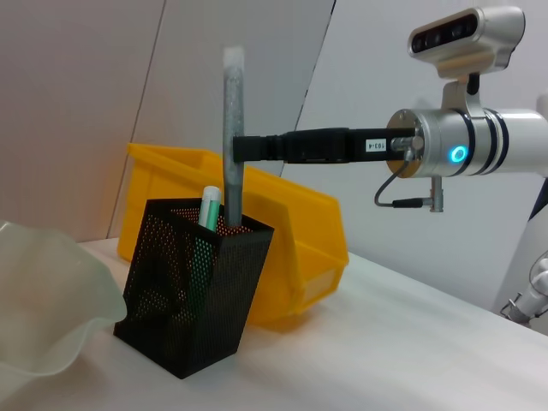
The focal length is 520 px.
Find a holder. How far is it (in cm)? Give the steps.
Position in the image: (192, 299)
Endpoints: (129, 269), (250, 307)
Size in the image = √((250 − 129)² + (307 − 269)²) = 127 px
True size ≈ 9.7 cm
Distance = focal length × true size ÷ size in the image = 520 × 9.7 ÷ 127 = 39.7 cm
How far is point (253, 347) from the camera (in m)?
0.449
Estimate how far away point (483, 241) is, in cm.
82.4
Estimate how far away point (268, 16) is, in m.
0.717
